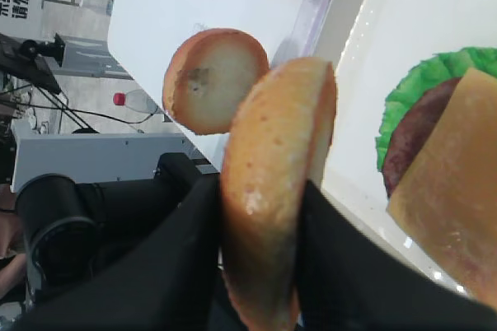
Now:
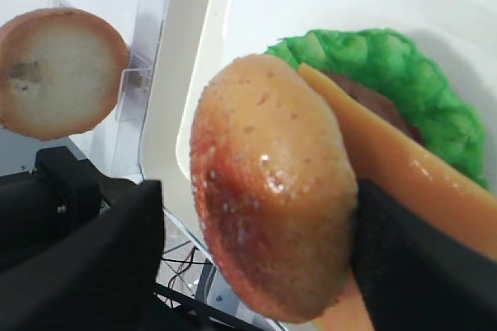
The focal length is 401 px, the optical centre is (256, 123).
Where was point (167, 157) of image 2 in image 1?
hidden
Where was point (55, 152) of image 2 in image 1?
[174, 157]
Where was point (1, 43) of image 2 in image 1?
[188, 51]
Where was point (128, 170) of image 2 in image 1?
hidden
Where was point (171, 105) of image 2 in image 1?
hidden
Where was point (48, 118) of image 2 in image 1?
[205, 115]
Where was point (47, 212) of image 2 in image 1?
[166, 206]
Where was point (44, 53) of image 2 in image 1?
[214, 62]
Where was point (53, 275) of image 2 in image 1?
on the gripper
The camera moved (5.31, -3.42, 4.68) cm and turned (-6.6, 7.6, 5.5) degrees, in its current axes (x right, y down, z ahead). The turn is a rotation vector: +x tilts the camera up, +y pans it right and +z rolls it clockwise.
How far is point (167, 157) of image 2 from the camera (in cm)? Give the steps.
Same point in image 1: hidden, so can't triangulate
Depth by eye: about 29.3 cm
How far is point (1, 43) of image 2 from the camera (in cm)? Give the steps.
Same point in image 1: (188, 51)
Lens distortion: small
With the camera's turn undone = (188, 51) rotated by (6.6, -7.6, -5.5) degrees = (120, 9)
Shift in x = 120 - 1 = 119 px
Pixels from centre = 120 - 256 = -136 px
Depth = (focal length * move right - pixels from centre * move ahead) / shift = (401 * 5.31 - (-136) * 4.68) / 119 = (2129.31 - (-636.48)) / 119 = 2765.79 / 119 = 23.2 cm
